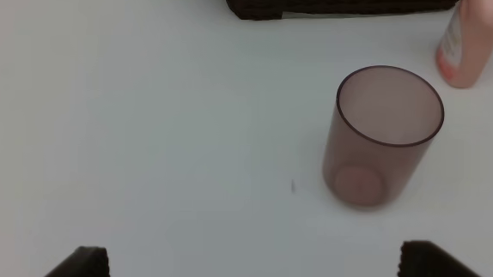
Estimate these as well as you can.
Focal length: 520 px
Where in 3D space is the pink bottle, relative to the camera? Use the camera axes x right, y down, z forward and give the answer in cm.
[19.3, -9.7, 42.0]
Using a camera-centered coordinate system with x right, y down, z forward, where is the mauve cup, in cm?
[10.7, -1.2, 37.7]
